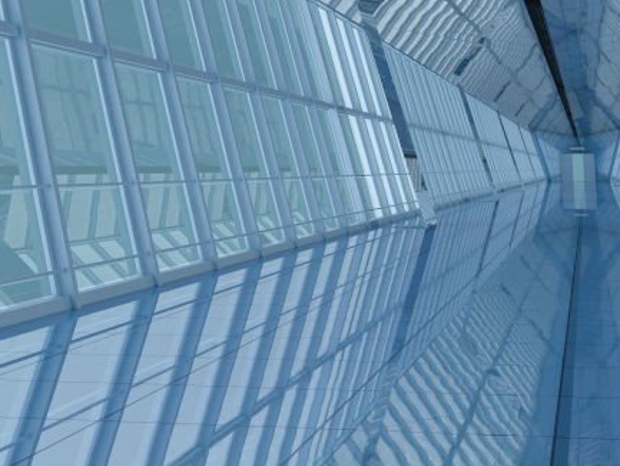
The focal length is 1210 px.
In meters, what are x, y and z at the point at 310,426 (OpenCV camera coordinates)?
(0.01, 0.78, 5.97)

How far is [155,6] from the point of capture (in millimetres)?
14697

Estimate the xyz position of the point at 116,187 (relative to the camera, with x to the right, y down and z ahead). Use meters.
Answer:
(-4.61, -1.09, 30.71)

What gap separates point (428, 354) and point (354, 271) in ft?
20.4

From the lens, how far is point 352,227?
23.1m

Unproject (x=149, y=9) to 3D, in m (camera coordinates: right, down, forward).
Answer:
(-1.94, -2.55, 14.71)

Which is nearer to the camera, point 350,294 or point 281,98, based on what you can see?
point 350,294

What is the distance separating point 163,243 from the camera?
30.2 metres

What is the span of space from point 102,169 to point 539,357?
24.1m

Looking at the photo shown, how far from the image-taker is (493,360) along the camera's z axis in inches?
308

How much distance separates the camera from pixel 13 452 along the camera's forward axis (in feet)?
18.1

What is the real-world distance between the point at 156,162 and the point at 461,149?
622 inches

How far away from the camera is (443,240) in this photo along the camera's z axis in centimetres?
2025

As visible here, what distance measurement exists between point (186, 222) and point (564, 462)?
25.3 meters

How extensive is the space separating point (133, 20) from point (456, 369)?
26142 millimetres

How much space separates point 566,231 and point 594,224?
304 cm

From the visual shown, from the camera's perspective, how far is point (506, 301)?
437 inches

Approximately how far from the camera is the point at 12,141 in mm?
33364

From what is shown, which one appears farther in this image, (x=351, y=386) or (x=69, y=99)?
(x=69, y=99)

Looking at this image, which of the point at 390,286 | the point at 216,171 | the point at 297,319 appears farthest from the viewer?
the point at 216,171

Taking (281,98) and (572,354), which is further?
(281,98)

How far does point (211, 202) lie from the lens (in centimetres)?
3037

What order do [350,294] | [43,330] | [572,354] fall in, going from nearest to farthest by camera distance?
[572,354] → [43,330] → [350,294]
